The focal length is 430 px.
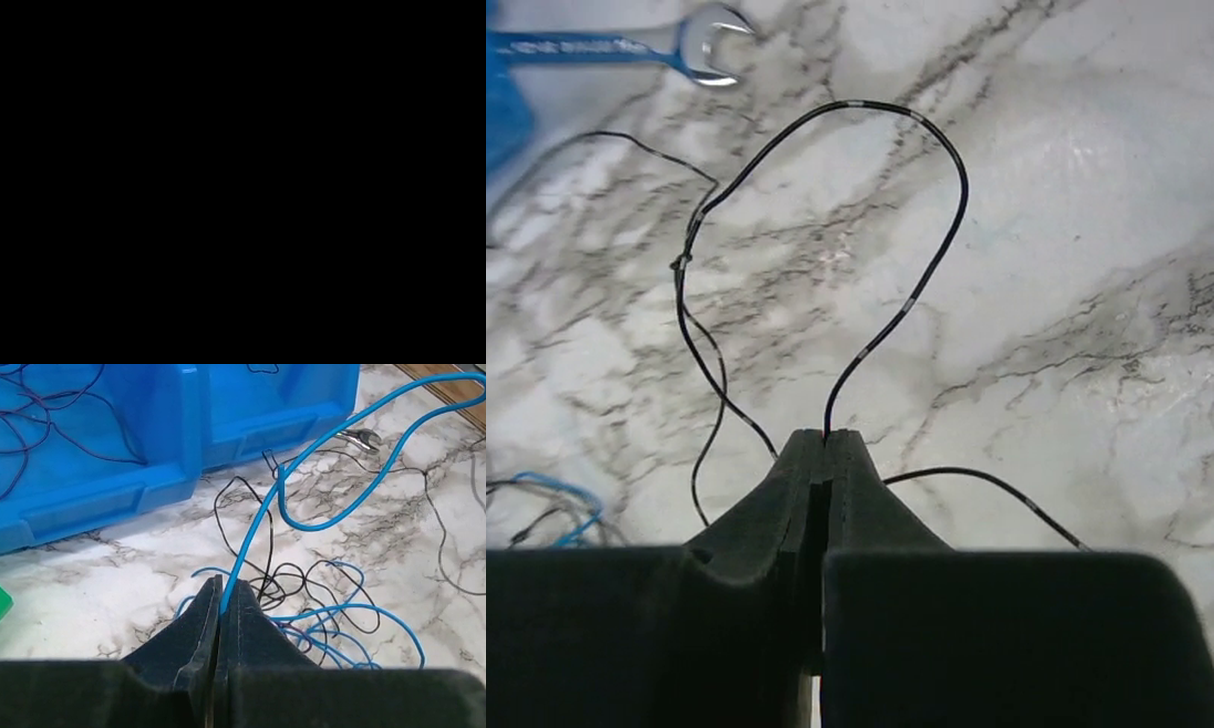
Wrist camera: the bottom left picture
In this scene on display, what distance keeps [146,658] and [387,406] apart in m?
0.480

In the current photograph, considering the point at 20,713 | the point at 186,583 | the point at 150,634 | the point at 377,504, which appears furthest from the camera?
the point at 377,504

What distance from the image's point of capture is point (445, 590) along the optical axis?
39.0 centimetres

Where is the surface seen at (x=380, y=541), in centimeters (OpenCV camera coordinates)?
(12.4, -0.4, 38.9)

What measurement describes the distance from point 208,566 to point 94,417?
0.492 ft

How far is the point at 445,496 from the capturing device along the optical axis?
17.69 inches

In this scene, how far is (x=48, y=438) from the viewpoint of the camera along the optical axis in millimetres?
320

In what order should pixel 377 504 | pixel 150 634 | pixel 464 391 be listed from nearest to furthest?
pixel 150 634, pixel 377 504, pixel 464 391

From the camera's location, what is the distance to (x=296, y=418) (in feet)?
1.102

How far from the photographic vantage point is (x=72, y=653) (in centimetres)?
26.5

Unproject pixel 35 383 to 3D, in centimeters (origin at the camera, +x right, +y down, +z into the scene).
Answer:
(-16.3, -12.8, 33.6)

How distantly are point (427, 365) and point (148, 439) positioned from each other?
0.399 meters

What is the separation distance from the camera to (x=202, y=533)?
332mm

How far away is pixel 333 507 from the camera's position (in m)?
0.389

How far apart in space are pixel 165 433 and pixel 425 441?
324mm

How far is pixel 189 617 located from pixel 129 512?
198 millimetres

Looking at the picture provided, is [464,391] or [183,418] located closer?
[183,418]

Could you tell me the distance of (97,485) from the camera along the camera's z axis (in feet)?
0.848

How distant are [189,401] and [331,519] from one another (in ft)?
0.585

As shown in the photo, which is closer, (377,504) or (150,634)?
(150,634)

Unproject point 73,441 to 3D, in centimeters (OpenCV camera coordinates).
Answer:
(-12.7, -7.8, 32.4)

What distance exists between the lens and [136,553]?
30.8cm

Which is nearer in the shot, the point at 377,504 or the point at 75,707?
the point at 75,707
